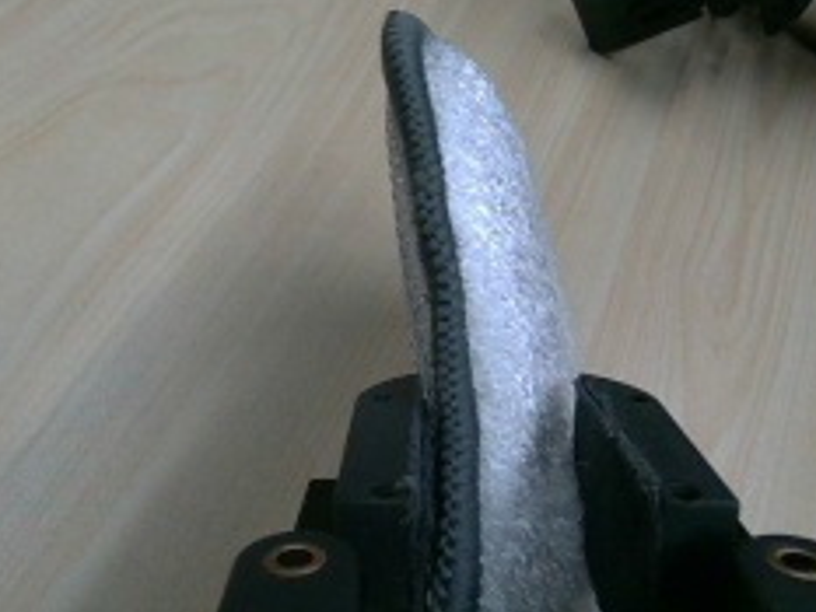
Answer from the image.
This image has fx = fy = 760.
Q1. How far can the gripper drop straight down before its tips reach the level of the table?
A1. 0.061 m

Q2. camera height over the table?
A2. 0.155 m

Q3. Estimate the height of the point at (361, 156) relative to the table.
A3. 0.000 m

